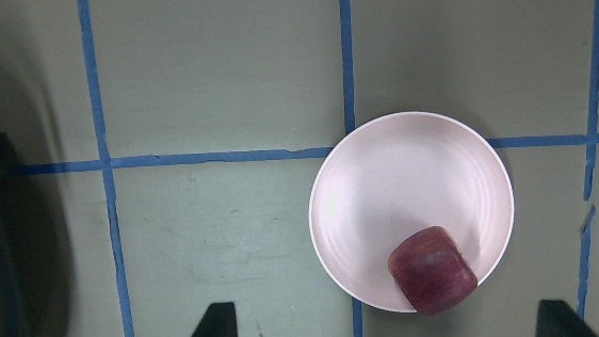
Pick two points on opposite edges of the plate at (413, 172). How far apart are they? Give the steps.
Real size ≈ 19.5 cm
Edges: (315, 247), (506, 170)
Size in pixels = sqrt((506 - 315)^2 + (247 - 170)^2) = 206 px
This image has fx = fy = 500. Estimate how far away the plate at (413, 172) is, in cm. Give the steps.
Depth = focal length * real size / size in pixels = 500 * 19.5 / 206 = 47.3 cm
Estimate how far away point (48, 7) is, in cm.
45.0
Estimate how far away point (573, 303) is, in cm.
52.8
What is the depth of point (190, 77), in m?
0.467
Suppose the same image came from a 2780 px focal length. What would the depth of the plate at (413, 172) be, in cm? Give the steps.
Depth = focal length * real size / size in pixels = 2780 * 19.5 / 206 = 263.2 cm
